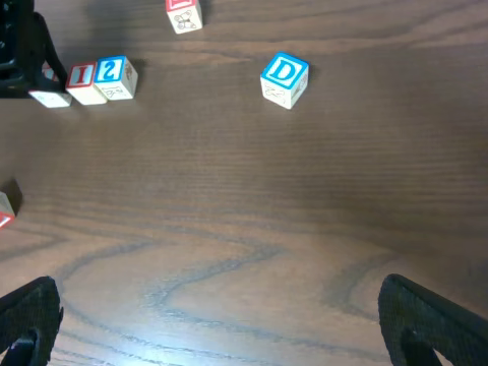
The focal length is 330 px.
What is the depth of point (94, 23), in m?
0.38
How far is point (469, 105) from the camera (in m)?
0.26
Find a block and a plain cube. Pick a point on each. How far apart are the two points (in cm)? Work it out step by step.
Block: pixel (284, 76), depth: about 27.1 cm
Plain cube: pixel (80, 87), depth: about 31.4 cm
Difference in the image plane: about 18.5 cm
Depth difference = 31.4 - 27.1 = 4.3 cm
Straight-line distance = sqrt(difference in the image plane^2 + depth difference^2) = sqrt(18.5^2 + 4.3^2) = 19.0 cm
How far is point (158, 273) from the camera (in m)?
0.27
